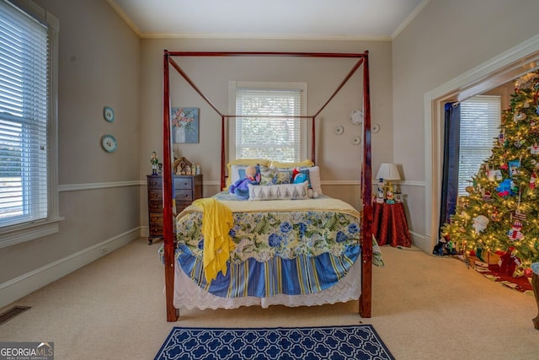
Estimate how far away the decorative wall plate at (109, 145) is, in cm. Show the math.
Edges: (109, 134), (109, 153)
Real size ≈ 24.0 cm
Size in the image = 153 − 134 = 19 px
Focal length ≈ 240 px
Depth = focal length × real size / size in the image = 240 × 24.0 / 19 = 303.2 cm
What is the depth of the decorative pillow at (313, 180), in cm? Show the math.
Edges: (313, 166), (318, 195)
Real size ≈ 37.9 cm
Size in the image = √((318 − 313)² + (195 − 166)²) = 29 px
Depth = focal length × real size / size in the image = 240 × 37.9 / 29 = 313.7 cm
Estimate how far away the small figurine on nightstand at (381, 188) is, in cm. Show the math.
Edges: (381, 178), (380, 202)
Real size ≈ 37.3 cm
Size in the image = √((381 − 380)² + (202 − 178)²) = 24 px
Depth = focal length × real size / size in the image = 240 × 37.3 / 24 = 373.0 cm
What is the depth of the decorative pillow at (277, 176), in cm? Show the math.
Edges: (260, 175), (292, 175)
Real size ≈ 38.1 cm
Size in the image = 292 − 260 = 32 px
Depth = focal length × real size / size in the image = 240 × 38.1 / 32 = 285.8 cm
